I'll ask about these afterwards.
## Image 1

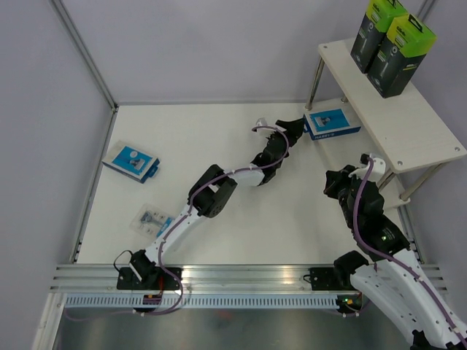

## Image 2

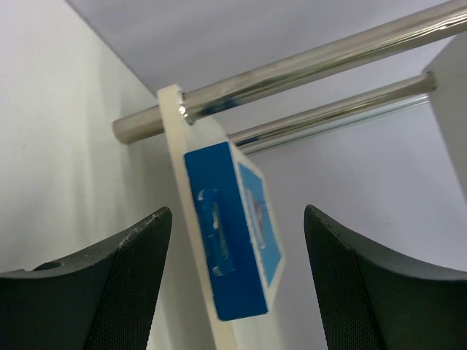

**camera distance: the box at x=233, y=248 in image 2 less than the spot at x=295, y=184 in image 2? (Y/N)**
Y

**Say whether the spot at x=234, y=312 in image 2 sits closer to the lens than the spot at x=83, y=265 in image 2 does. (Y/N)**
N

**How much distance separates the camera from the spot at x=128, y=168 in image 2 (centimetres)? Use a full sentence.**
Seen from the camera, the spot at x=128, y=168 in image 2 lies at a depth of 25 centimetres.

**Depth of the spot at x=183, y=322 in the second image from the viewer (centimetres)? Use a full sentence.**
The range from the camera to the spot at x=183, y=322 in the second image is 27 centimetres.

